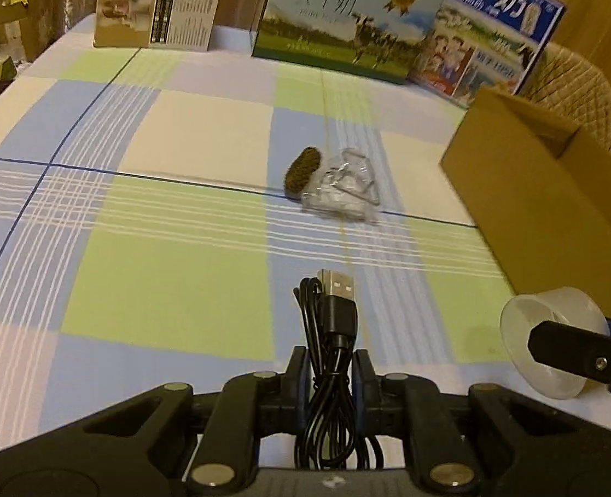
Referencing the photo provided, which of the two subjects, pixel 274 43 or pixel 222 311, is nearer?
pixel 222 311

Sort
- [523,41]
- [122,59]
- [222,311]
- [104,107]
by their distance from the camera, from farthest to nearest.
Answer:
[523,41] → [122,59] → [104,107] → [222,311]

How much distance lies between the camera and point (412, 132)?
557 mm

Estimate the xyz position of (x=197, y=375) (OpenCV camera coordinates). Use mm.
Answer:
(-69, 79, 242)

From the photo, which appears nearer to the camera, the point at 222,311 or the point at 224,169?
the point at 222,311

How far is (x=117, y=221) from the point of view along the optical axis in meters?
0.310

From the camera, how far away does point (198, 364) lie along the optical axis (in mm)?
248

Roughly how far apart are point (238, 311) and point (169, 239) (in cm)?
8.4

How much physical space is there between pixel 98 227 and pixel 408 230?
0.945ft

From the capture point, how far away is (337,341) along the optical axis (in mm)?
149

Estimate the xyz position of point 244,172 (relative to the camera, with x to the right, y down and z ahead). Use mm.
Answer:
(-60, -75, 394)

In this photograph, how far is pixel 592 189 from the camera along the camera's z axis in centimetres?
47.3

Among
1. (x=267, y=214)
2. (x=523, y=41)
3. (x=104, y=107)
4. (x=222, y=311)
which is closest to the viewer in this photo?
(x=222, y=311)

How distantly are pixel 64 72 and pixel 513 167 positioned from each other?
21.91 inches

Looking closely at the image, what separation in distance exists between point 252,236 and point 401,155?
0.256 metres

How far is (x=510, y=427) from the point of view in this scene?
0.228 feet

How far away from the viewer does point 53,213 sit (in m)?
0.295

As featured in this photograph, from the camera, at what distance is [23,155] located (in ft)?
1.075

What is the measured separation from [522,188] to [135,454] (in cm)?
40.1

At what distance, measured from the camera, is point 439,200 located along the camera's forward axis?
455 mm

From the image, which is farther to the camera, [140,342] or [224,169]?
[224,169]

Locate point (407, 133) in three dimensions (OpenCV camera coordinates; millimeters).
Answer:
(142, -163, 549)

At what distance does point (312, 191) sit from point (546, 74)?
0.686m
